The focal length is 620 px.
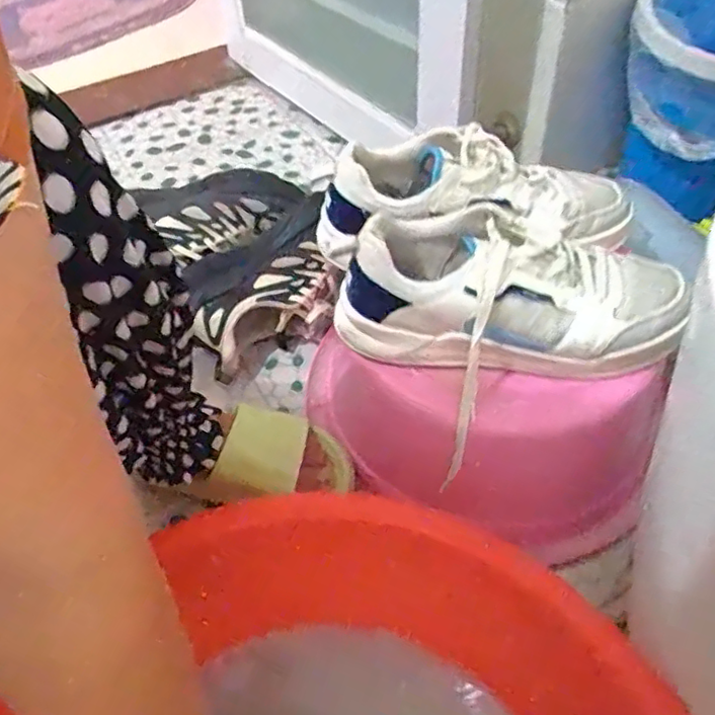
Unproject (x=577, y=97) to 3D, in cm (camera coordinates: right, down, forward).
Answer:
(32.8, -38.7, 92.7)

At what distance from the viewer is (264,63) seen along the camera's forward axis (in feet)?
3.799

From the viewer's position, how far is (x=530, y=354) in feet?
1.636

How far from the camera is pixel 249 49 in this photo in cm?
118.8

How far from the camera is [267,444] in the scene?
2.002 ft

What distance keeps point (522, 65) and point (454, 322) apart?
605 mm

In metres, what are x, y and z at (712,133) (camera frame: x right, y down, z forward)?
(0.411, -0.260, 0.721)

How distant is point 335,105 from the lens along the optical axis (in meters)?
1.043

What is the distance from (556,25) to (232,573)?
0.754m

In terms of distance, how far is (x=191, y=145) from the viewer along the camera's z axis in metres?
1.084

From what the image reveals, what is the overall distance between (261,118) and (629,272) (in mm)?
821

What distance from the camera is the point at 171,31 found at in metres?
1.419

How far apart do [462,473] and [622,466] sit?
0.162 m

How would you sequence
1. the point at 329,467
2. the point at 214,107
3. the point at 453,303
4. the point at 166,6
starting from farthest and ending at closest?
1. the point at 166,6
2. the point at 214,107
3. the point at 329,467
4. the point at 453,303

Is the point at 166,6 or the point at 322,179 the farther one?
the point at 166,6

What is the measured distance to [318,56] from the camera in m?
1.018

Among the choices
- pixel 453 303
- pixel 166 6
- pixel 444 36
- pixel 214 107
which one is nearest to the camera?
pixel 453 303

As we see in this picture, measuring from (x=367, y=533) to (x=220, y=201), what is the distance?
525mm

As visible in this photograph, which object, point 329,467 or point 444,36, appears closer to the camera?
point 329,467

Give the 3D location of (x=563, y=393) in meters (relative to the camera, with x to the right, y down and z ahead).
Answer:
(0.170, 0.030, 0.512)

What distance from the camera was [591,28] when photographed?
32.36 inches

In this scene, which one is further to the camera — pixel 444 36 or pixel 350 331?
pixel 444 36

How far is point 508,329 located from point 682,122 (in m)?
0.451
